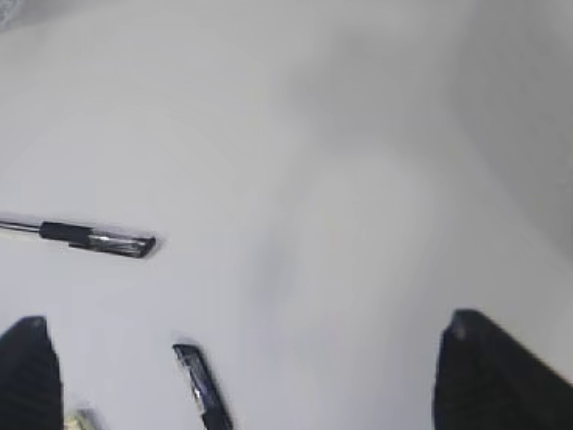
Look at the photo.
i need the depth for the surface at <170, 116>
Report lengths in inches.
Roughly 17.7 inches.
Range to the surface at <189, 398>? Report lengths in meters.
Roughly 0.412 meters.
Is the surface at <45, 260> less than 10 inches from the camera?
No.
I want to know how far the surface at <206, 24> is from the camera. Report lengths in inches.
Roughly 18.1 inches.
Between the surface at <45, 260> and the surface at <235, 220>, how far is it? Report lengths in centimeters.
Roughly 11.5 centimeters.
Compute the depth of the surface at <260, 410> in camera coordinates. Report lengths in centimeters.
Roughly 40.5 centimeters.
